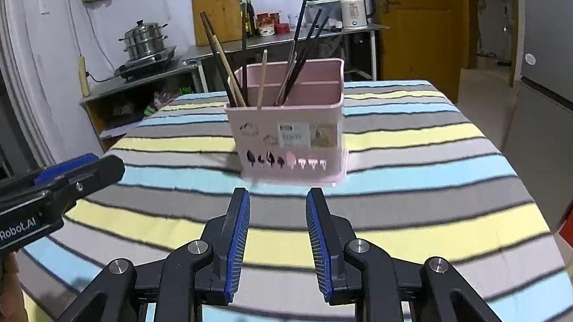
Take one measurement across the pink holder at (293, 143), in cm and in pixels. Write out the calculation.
Actual span ≈ 13.8 cm
Opposite edges: (231, 125), (342, 121)
Apparent span = √((342 - 231)² + (125 - 121)²) = 111 px
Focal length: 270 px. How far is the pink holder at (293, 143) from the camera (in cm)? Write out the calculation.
Depth = focal length × actual span / apparent span = 270 × 13.8 / 111 = 33.6 cm
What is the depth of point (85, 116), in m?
1.239
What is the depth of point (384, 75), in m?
1.632
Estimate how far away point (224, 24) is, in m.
1.586
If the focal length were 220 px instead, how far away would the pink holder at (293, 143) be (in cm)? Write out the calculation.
Depth = focal length × actual span / apparent span = 220 × 13.8 / 111 = 27.4 cm
